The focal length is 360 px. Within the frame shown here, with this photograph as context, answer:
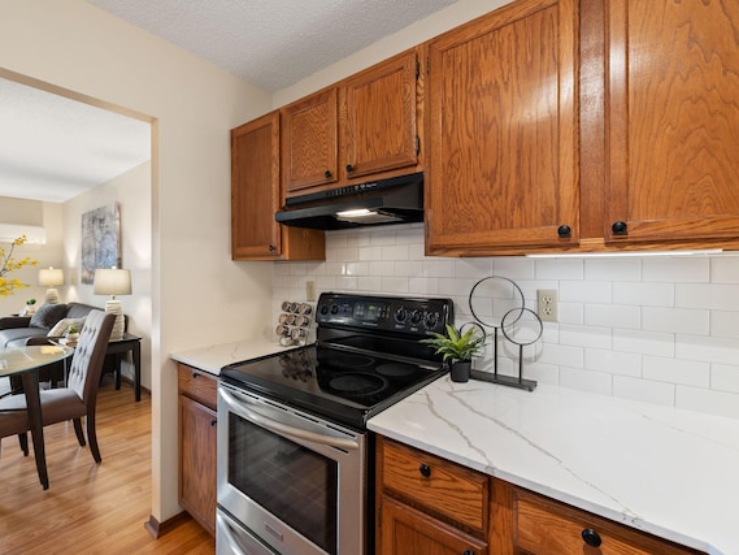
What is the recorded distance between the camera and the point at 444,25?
5.21 feet

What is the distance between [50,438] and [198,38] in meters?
3.14

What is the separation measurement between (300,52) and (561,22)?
1.33 m

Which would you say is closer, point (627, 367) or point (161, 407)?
point (627, 367)

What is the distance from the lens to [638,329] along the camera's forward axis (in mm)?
1183

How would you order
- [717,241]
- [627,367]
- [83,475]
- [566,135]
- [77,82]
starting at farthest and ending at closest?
[83,475] → [77,82] → [627,367] → [566,135] → [717,241]

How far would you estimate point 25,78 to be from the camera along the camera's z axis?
138cm

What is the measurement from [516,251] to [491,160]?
302mm

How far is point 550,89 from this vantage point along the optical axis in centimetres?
104

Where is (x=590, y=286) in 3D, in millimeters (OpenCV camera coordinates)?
(779, 32, 1267)

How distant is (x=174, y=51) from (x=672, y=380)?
100 inches

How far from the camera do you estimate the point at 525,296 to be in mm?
1401

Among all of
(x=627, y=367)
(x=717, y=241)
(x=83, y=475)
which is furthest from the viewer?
(x=83, y=475)

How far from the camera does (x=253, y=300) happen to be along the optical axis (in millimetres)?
2236

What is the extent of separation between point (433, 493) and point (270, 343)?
1381 mm

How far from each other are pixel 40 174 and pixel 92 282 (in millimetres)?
1431

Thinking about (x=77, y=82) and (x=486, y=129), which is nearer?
(x=486, y=129)

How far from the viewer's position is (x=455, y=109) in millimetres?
1229

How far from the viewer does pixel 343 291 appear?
77.9 inches

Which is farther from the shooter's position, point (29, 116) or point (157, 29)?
point (29, 116)

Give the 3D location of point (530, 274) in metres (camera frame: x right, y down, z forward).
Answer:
(0.62, -0.01, 1.39)

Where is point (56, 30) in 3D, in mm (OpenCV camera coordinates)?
(-1281, -1009, 1437)

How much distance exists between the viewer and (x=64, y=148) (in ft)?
10.8
